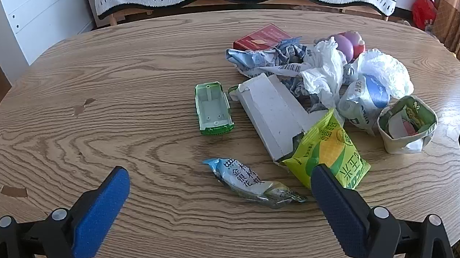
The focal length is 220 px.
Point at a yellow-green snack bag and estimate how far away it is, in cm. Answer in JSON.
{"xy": [330, 152], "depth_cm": 16.0}
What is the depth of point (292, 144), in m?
0.196
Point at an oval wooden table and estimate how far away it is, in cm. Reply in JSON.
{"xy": [108, 86], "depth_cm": 32.3}
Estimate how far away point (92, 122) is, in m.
0.269
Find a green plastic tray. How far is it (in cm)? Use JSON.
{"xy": [214, 110], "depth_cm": 23.8}
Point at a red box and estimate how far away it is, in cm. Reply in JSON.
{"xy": [261, 37], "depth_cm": 34.5}
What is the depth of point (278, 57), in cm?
30.4
